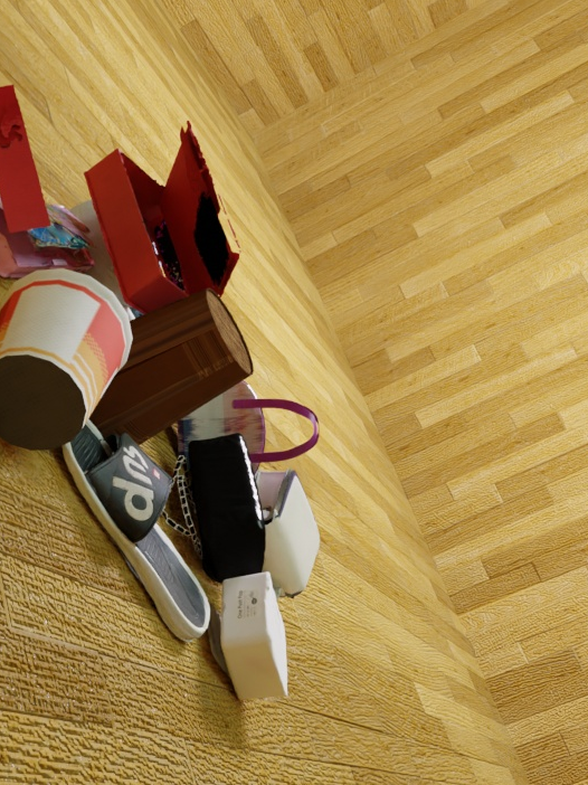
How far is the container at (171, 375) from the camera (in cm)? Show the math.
Opposite edges: (91, 421), (239, 327)
Actual size ≈ 18.2 cm
Apparent size = √((239 − 91)² + (421 − 327)²) = 175 px
Focal length ≈ 1030 px
Depth = focal length × actual size ÷ apparent size = 1030 × 18.2 ÷ 175 = 107.1 cm
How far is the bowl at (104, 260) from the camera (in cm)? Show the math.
Opposite edges: (82, 202), (136, 316)
Actual size ≈ 15.9 cm
Apparent size = √((136 − 82)² + (316 − 202)²) = 126 px
Depth = focal length × actual size ÷ apparent size = 1030 × 15.9 ÷ 126 = 130.0 cm
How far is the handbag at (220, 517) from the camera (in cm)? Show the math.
Opposite edges: (212, 439), (238, 577)
Actual size ≈ 16.3 cm
Apparent size = √((238 − 212)² + (577 − 439)²) = 140 px
Depth = focal length × actual size ÷ apparent size = 1030 × 16.3 ÷ 140 = 119.9 cm
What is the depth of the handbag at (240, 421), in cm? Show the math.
Opposite edges: (178, 422), (317, 443)
Actual size ≈ 17.4 cm
Apparent size = √((317 − 178)² + (443 − 422)²) = 141 px
Depth = focal length × actual size ÷ apparent size = 1030 × 17.4 ÷ 141 = 127.1 cm
